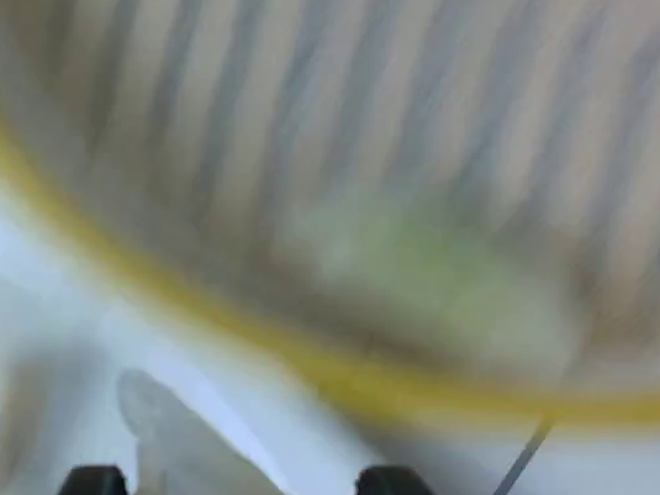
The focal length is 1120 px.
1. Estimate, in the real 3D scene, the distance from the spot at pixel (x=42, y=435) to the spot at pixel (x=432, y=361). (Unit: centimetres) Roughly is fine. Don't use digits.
Ten centimetres
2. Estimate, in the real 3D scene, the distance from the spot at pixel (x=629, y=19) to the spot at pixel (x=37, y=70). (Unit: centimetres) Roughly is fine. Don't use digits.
Twelve centimetres
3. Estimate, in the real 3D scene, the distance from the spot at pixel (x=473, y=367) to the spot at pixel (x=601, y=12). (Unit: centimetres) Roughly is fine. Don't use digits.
Eight centimetres
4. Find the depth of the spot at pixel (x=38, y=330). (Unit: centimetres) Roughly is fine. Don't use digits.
Twenty-six centimetres
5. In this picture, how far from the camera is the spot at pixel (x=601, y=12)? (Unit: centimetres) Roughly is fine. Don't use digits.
Twenty-four centimetres
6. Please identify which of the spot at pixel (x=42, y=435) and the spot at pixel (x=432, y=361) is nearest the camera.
The spot at pixel (x=432, y=361)
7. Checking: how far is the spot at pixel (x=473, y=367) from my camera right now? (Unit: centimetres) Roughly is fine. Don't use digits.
Twenty-one centimetres
